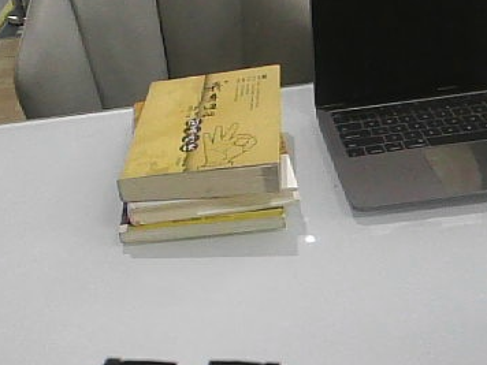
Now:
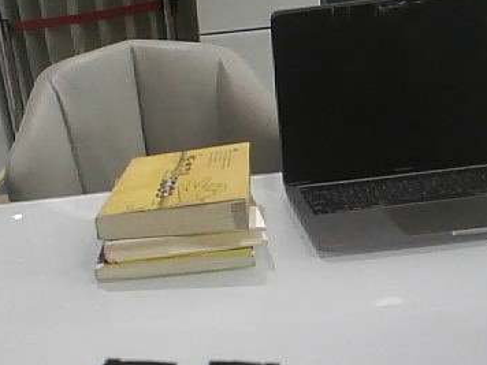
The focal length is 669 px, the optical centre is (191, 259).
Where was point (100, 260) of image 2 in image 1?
[124, 221]
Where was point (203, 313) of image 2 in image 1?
[232, 294]
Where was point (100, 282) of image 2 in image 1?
[124, 245]
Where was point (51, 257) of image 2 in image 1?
[71, 205]
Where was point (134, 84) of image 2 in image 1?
out of view
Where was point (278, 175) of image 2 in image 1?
[309, 88]
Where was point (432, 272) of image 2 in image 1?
[473, 245]
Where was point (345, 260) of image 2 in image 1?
[380, 222]
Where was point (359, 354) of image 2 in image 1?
[393, 360]
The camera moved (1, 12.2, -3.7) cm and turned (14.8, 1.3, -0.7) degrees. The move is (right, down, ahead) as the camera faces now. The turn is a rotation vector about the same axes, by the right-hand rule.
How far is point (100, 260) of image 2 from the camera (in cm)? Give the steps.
Match in image 1: (124, 221)
Lens distortion: small
Corrected for the turn = (124, 221) rotated by (-14.8, -1.3, 0.7) degrees = (107, 395)
Parallax in y = 395 - 260 = 135 px
Pixels from centre = 395 - 259 = 136 px
Depth = (focal length * move down - pixels from centre * move ahead) / parallax = (669 * 12.2 - 136 * (-3.7)) / 135 = (8161.8 - (-503.2)) / 135 = 8665 / 135 = 64.2 cm
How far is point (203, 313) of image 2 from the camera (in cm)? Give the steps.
Match in image 1: (232, 294)
Lens distortion: small
Corrected for the turn = (232, 294) rotated by (-14.8, -1.3, 0.7) degrees = (217, 474)
Parallax in y = 474 - 313 = 161 px
Pixels from centre = 474 - 259 = 215 px
Depth = (focal length * move down - pixels from centre * move ahead) / parallax = (669 * 12.2 - 215 * (-3.7)) / 161 = (8161.8 - (-795.5)) / 161 = 8957.3 / 161 = 55.6 cm
